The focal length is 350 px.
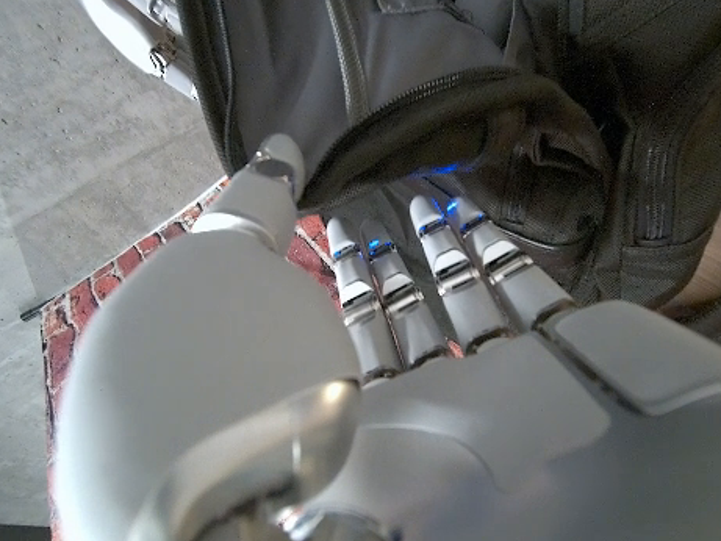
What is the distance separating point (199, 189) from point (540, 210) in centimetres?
108.2

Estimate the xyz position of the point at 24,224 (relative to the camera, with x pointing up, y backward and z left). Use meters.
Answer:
(0.103, -0.923, 0.821)

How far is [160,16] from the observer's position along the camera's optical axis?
35.4 centimetres

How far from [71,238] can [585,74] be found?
119.9 centimetres

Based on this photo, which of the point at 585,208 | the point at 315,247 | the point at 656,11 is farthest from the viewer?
the point at 315,247

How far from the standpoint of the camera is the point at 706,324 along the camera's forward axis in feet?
0.795

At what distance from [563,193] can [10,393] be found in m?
1.519

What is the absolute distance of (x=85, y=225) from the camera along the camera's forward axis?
38.82 inches

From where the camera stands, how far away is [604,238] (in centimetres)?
20.1

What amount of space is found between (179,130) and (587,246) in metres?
1.049

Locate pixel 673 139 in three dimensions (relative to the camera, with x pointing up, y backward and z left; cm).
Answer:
(5.7, -15.5, -14.9)

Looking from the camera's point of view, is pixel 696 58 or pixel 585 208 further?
pixel 585 208

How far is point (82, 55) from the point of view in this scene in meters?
0.839

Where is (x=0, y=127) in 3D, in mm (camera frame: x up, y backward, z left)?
(286, -825, 778)

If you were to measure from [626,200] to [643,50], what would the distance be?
68 mm

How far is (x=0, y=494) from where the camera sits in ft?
4.111

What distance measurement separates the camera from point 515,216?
21.5 cm

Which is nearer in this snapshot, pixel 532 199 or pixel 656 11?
pixel 656 11

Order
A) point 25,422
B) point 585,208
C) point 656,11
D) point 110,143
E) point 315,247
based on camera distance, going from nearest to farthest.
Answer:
point 656,11, point 585,208, point 315,247, point 110,143, point 25,422

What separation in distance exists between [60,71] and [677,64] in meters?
1.108

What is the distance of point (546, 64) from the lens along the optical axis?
0.566 feet

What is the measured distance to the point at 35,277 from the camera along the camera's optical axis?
99.3 centimetres

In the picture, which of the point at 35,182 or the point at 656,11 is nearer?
the point at 656,11
